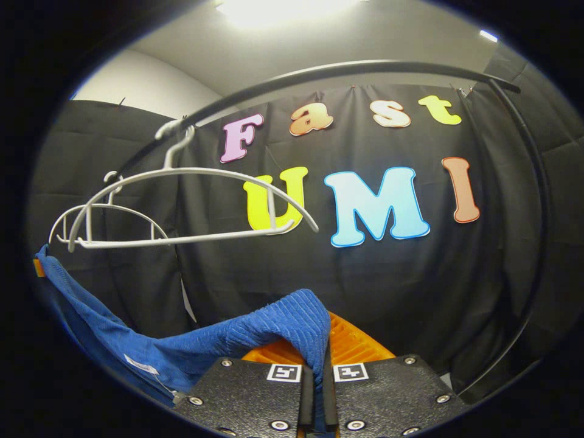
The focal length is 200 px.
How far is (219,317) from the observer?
0.77 m

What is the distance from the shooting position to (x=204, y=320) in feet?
2.65

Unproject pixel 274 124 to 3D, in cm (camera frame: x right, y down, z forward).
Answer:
(-10.7, -56.7, 92.3)

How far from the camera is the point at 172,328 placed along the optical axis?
716 mm

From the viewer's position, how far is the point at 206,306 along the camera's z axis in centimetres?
81.1

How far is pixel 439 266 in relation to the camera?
51.8 centimetres

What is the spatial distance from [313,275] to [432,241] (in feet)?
1.45

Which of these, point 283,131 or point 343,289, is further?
point 283,131

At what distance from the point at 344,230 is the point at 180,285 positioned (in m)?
0.89

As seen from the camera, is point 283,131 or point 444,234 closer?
point 444,234

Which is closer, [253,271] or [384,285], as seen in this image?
[384,285]

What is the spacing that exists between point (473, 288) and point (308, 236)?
0.73 meters

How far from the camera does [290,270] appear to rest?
694mm

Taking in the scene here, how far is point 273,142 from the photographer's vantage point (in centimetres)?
88.7

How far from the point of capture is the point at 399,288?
1.795ft

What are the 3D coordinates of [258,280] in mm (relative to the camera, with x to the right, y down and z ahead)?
(-137, 275, 732)

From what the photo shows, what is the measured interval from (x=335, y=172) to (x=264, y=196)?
1.073 ft

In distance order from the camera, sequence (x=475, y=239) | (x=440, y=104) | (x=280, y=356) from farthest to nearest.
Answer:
(x=440, y=104), (x=475, y=239), (x=280, y=356)

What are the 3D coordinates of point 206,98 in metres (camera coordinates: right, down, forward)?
(-1.115, -1.664, 1.785)

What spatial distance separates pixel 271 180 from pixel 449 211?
28.74 inches

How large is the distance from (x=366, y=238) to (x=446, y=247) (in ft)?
0.99

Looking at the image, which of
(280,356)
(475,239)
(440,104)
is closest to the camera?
(280,356)

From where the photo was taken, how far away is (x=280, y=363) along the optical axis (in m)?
0.08
